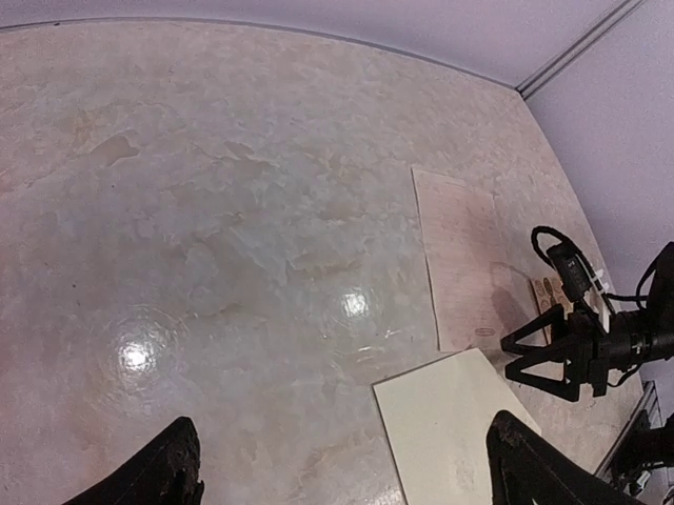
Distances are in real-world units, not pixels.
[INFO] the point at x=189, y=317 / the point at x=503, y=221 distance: 0.408 m
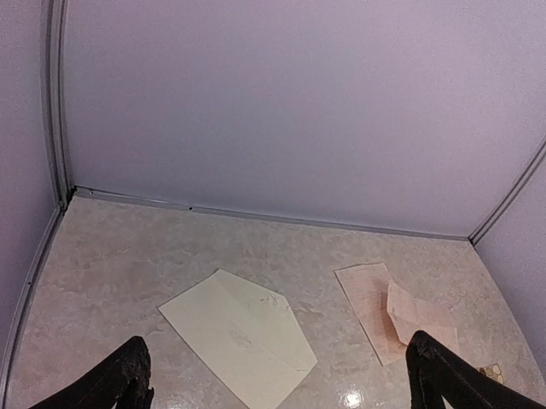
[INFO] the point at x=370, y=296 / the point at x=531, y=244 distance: 0.614 m
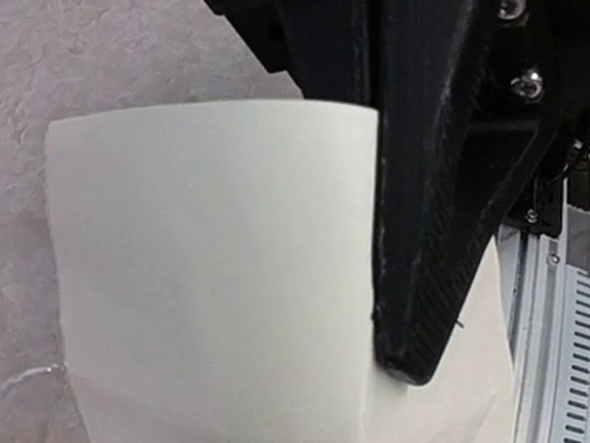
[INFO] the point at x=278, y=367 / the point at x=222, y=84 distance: 0.521 m
